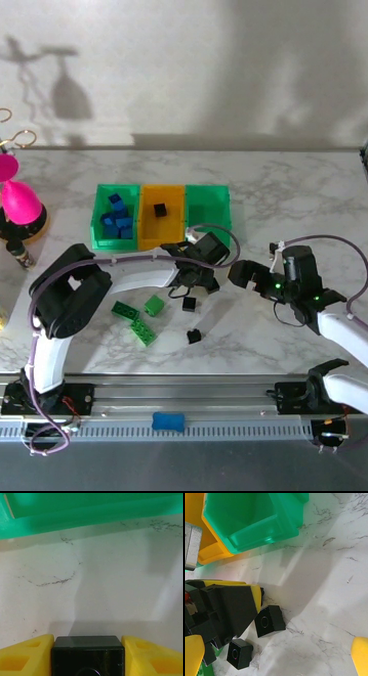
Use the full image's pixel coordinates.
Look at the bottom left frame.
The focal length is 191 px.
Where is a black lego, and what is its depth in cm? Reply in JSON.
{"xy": [88, 674], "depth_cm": 8.1}
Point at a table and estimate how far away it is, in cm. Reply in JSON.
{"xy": [126, 591], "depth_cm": 10.5}
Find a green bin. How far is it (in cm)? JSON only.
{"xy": [101, 499], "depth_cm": 6.8}
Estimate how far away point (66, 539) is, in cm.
10.4
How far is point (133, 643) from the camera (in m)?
0.081
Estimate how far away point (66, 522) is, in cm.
7.2
